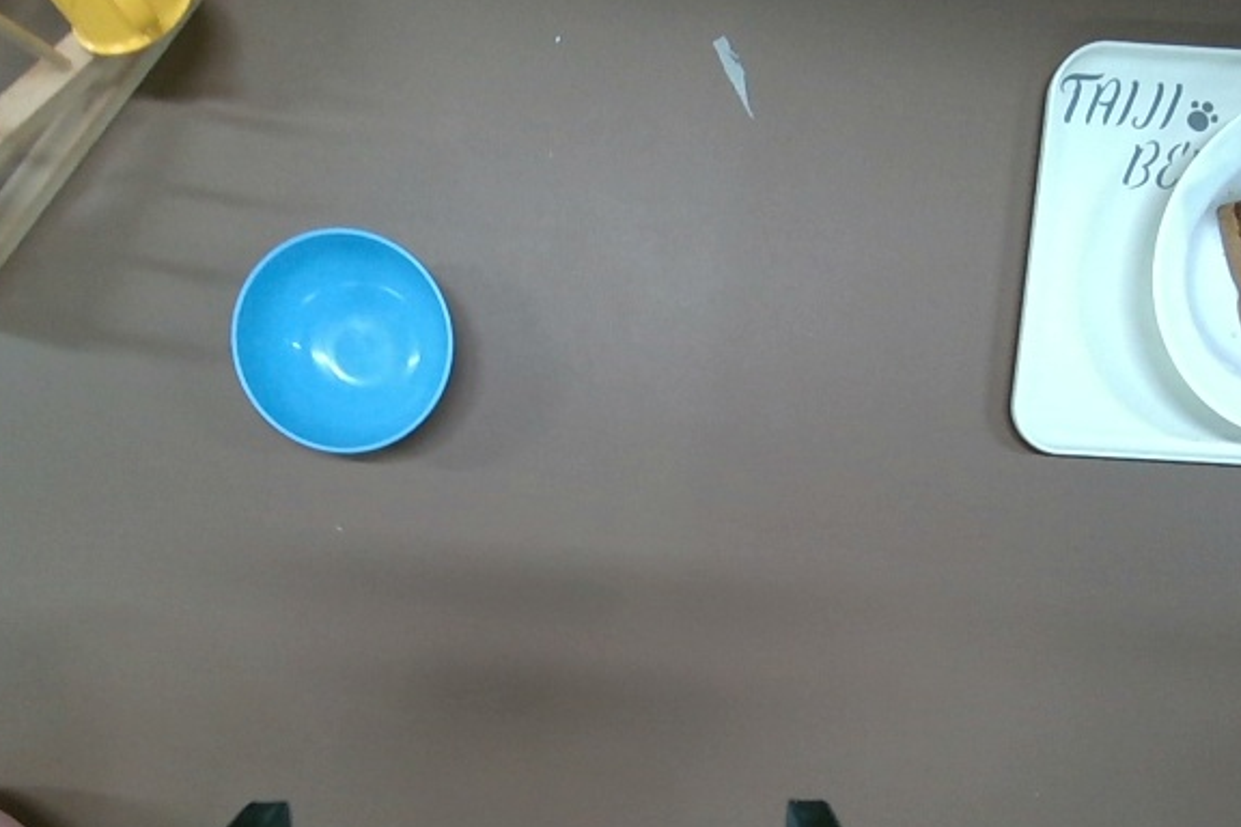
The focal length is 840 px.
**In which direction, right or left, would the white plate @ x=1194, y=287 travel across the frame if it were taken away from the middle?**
Right.

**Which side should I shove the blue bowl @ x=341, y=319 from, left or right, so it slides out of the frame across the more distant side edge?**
Left.

